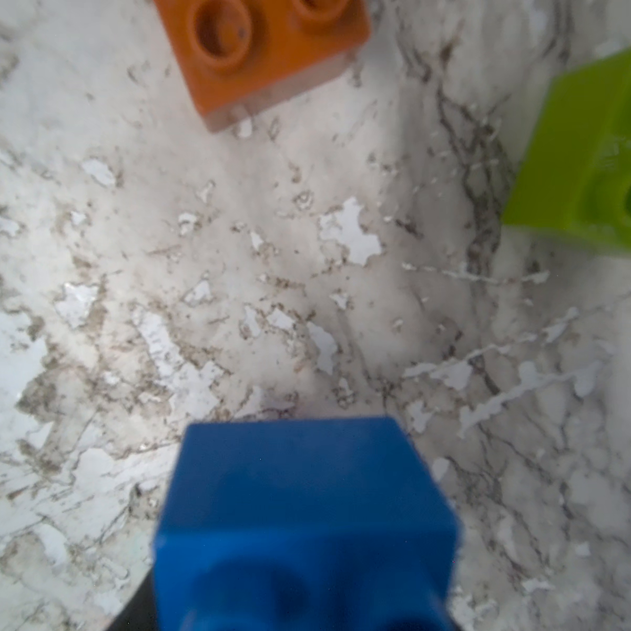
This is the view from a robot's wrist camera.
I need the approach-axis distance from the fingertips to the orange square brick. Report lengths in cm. ~0.7 cm
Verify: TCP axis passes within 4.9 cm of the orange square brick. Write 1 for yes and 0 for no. 0
